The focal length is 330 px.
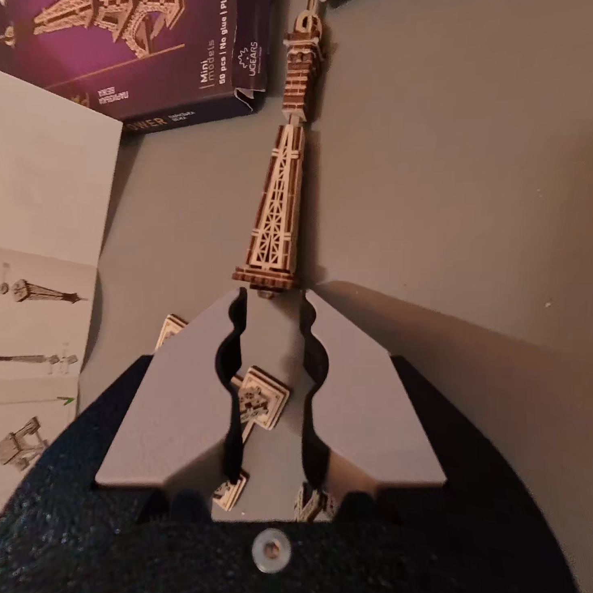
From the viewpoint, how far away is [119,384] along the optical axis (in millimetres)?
80

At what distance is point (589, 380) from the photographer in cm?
12.2

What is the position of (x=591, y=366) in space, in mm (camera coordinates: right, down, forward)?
(103, 25, 121)

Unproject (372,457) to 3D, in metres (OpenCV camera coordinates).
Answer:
(0.015, 0.034, 0.066)

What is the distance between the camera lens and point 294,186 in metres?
0.140

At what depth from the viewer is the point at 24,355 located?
18.7cm

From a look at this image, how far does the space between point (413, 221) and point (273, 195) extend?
0.058 metres

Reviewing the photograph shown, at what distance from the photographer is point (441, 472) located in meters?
0.065

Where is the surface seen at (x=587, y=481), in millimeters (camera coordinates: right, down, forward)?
(106, 68, 122)

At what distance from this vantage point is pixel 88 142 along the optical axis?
0.171 metres

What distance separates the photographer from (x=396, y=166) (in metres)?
0.142

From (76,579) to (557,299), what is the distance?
0.154m

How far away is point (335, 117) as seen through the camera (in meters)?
0.149

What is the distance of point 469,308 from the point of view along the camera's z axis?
0.134 m

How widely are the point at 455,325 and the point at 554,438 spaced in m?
0.054
